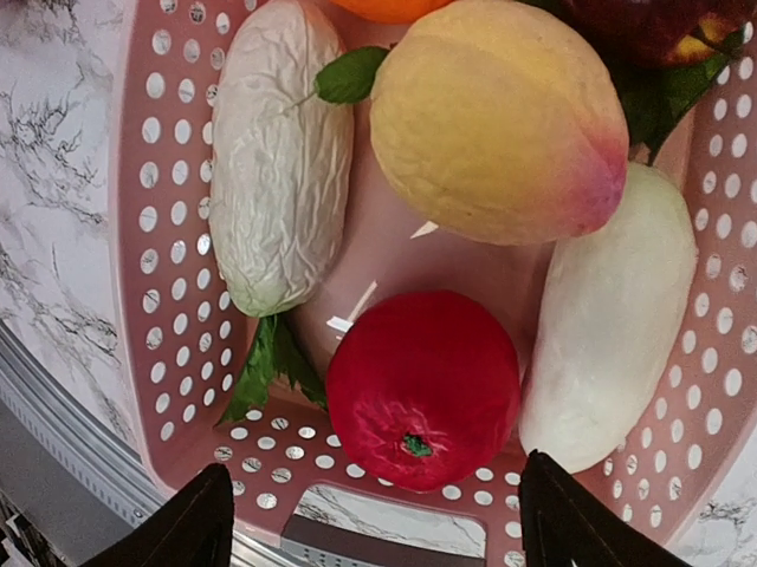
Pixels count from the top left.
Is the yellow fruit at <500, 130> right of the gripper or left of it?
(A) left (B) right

(B)

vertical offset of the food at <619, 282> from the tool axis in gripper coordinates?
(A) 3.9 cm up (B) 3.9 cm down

(A)

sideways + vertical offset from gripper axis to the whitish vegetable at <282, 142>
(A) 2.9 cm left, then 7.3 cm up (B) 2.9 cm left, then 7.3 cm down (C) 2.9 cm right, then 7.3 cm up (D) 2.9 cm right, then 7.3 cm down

(A)

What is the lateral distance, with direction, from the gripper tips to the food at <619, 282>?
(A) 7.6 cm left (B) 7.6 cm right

(B)

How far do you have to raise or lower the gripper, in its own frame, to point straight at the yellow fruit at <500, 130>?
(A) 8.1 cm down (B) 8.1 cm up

(B)

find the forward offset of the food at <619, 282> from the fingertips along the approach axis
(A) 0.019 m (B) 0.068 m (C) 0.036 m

(C)

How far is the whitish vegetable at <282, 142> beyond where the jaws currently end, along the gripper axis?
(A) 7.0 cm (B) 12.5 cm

(A)

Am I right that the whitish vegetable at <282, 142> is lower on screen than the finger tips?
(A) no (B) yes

(A)

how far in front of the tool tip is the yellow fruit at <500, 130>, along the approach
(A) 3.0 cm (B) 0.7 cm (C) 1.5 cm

(A)

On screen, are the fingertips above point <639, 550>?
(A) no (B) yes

(B)

